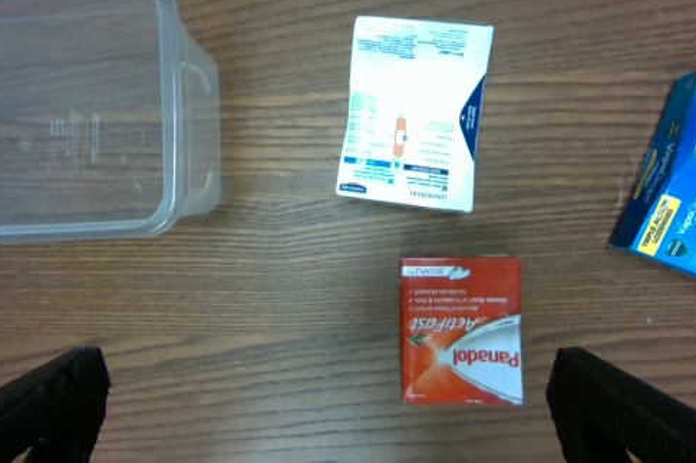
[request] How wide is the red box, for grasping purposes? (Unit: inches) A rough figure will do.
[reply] I'd estimate 3 in.
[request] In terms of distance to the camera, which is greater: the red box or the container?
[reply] The container.
